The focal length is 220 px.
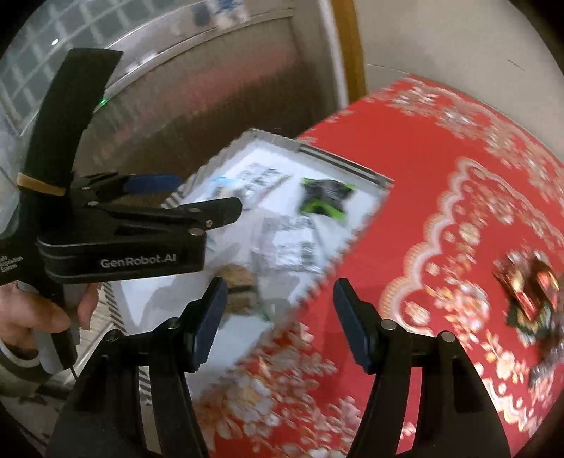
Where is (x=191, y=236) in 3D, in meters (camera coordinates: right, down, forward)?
(-0.037, 0.002, 0.087)

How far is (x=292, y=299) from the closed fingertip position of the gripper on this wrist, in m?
0.068

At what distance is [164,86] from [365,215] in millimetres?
404

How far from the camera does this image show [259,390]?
154 mm

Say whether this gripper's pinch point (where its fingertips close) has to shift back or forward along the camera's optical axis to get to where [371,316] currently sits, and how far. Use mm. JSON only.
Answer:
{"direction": "back", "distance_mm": 48}

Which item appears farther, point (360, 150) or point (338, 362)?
point (360, 150)

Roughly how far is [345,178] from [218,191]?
0.487 ft

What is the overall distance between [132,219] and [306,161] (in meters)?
0.229

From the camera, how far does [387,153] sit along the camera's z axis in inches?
10.29

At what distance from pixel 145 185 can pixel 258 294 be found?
141 mm

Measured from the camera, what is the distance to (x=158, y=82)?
0.284 meters

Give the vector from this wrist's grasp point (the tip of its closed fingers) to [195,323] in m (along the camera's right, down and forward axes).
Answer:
(-0.035, 0.001, -0.052)

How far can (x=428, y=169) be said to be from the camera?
0.230 m

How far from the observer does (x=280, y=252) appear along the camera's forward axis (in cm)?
19.8

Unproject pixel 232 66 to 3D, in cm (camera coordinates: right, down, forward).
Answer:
(-9.9, -34.6, 35.4)

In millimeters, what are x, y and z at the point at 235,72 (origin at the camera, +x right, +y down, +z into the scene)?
(-94, -338, 369)

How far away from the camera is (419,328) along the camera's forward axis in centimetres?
14.6

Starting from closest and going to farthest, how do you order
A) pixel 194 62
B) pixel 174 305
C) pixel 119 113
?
pixel 174 305
pixel 119 113
pixel 194 62

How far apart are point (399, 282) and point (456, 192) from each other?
147 millimetres

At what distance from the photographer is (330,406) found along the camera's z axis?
133 mm

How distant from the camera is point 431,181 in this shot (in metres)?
0.219

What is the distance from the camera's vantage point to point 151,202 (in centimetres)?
41.4

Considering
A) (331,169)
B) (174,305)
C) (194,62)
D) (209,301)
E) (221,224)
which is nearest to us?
(209,301)

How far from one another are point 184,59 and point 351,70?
1.601 ft

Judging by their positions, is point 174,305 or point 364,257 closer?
point 364,257

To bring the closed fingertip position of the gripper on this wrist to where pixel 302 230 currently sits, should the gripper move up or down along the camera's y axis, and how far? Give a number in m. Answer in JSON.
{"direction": "up", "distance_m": 0.037}

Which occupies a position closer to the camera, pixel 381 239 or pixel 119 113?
pixel 381 239
